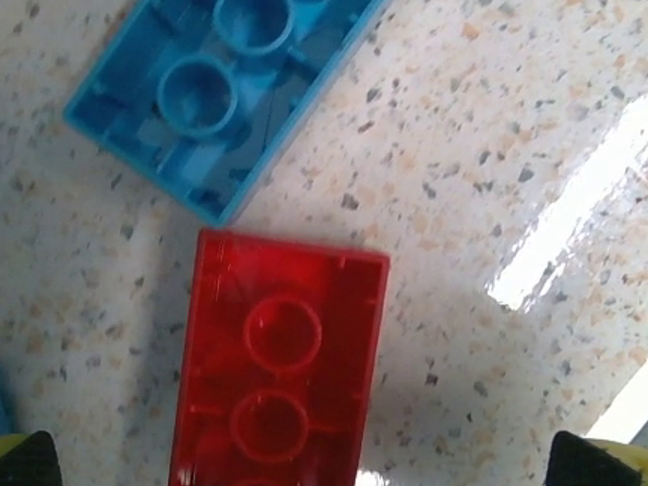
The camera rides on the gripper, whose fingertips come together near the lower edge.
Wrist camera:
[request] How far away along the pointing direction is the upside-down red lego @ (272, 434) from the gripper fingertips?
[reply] 0.8cm
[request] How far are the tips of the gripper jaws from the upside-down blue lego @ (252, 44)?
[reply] 7.5cm
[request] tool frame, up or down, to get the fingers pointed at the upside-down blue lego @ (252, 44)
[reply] up
